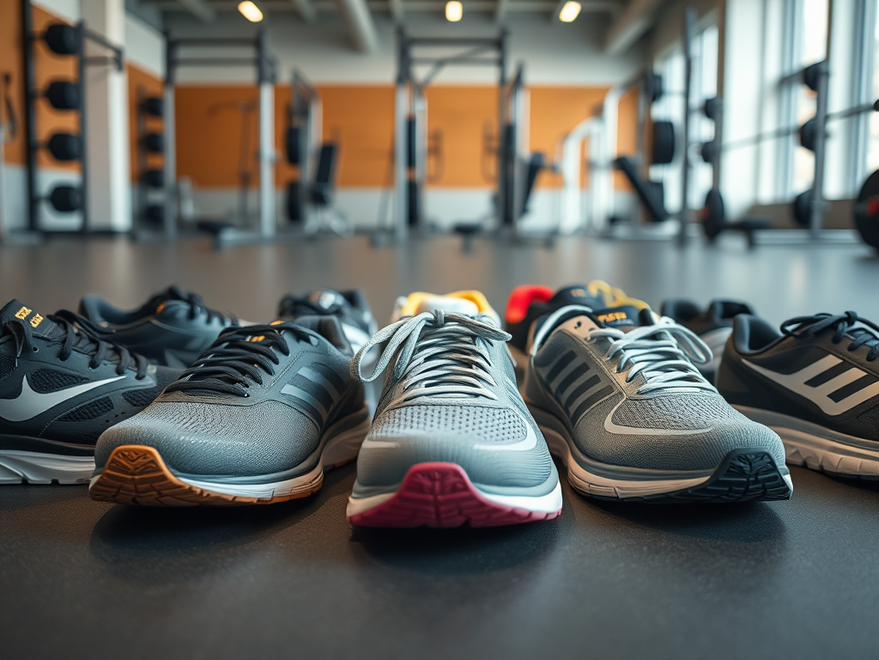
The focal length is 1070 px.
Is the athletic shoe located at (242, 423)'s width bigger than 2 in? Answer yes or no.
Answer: yes
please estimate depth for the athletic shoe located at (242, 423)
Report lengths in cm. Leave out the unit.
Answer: 60.3
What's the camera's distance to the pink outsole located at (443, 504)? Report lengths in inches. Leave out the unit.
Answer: 21.0
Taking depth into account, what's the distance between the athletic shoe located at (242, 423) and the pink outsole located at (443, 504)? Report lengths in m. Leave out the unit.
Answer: 0.137
